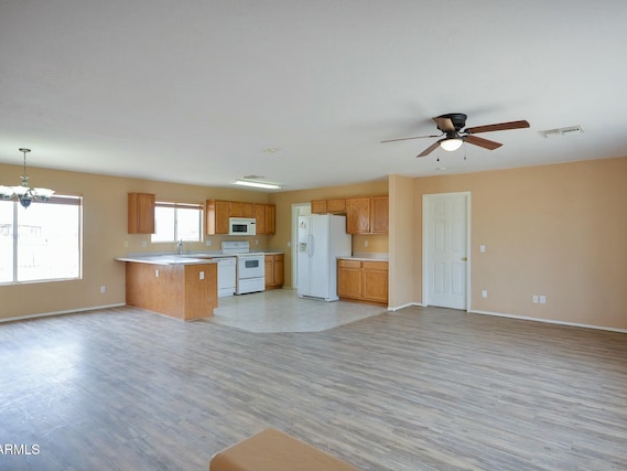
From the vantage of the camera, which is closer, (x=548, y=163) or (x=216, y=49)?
(x=216, y=49)

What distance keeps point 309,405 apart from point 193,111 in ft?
8.97

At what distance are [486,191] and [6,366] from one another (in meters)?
7.02

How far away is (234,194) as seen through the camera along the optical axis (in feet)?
30.2

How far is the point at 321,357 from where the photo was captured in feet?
13.7

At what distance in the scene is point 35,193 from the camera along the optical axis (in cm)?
502

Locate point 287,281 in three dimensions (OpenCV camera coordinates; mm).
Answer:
(-683, 1191, 9624)

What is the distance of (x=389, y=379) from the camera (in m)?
3.56

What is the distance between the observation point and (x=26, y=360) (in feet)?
13.3

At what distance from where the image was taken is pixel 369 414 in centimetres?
288

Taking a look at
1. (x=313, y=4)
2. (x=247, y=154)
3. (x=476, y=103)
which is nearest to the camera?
(x=313, y=4)

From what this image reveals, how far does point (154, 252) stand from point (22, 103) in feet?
15.9

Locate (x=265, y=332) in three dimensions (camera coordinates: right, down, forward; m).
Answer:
(-0.68, 1.35, 5.21)

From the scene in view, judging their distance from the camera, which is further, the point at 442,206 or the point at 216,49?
the point at 442,206

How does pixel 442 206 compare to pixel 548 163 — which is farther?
pixel 442 206

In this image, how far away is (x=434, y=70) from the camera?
254 cm

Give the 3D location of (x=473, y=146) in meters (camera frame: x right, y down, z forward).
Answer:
(2.00, -1.12, 4.69)

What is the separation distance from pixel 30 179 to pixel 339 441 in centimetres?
631

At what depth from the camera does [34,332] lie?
516 centimetres

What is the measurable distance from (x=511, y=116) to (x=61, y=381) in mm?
4889

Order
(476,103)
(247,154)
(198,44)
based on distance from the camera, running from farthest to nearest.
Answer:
(247,154)
(476,103)
(198,44)

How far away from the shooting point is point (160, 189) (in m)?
7.70

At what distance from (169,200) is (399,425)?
663 centimetres
